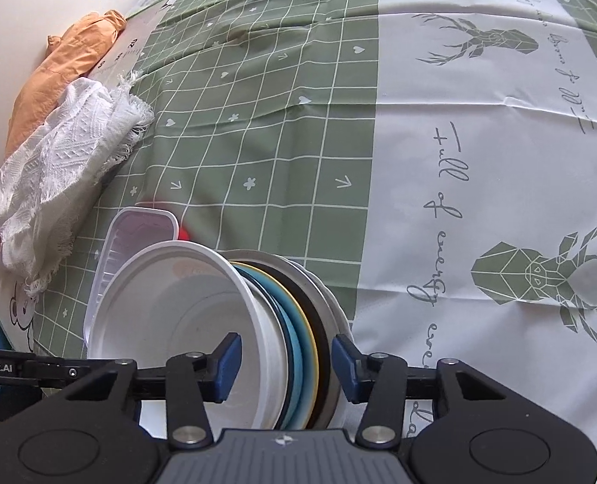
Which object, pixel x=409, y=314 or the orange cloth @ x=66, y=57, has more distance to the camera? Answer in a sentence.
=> Of pixel x=409, y=314 and the orange cloth @ x=66, y=57, the camera is farther from the orange cloth @ x=66, y=57.
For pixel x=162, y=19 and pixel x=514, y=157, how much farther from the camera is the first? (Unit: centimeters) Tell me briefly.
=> Relative to pixel x=514, y=157, pixel x=162, y=19 is further back by 39.9 centimeters.
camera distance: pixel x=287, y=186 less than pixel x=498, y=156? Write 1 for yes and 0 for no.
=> 0
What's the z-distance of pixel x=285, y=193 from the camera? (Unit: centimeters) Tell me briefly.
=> From the lens, pixel x=285, y=193 is about 30.9 centimeters away.
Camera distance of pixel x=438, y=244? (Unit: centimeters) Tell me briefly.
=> From the lens, pixel x=438, y=244 is about 24.3 centimeters away.
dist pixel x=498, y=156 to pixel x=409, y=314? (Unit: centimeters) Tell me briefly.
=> From pixel x=498, y=156 to pixel x=409, y=314 it is 16.5 centimeters.
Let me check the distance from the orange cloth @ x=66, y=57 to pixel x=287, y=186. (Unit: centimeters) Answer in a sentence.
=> Going straight from the orange cloth @ x=66, y=57 to pixel x=287, y=186 covers 95.5 centimeters.
